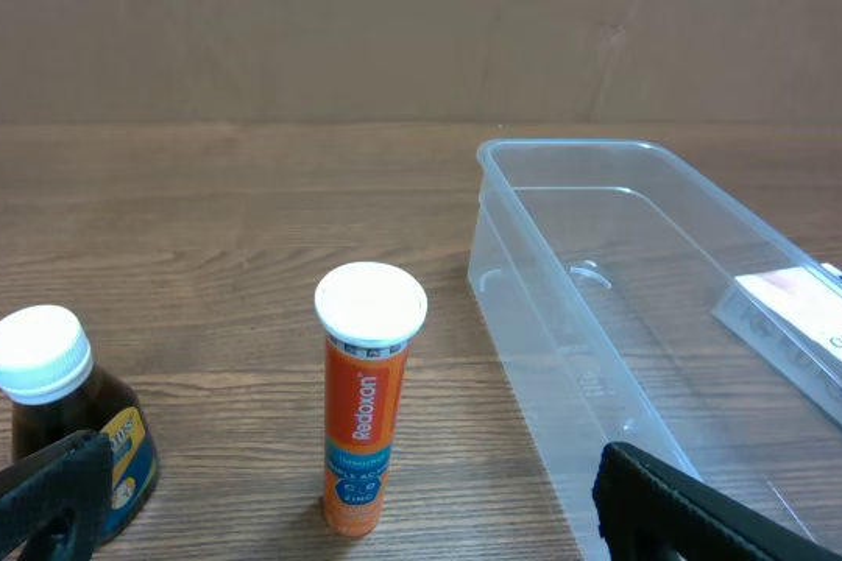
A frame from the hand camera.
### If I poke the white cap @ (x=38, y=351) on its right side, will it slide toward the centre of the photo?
no

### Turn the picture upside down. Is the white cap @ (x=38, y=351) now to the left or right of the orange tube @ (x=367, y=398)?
right

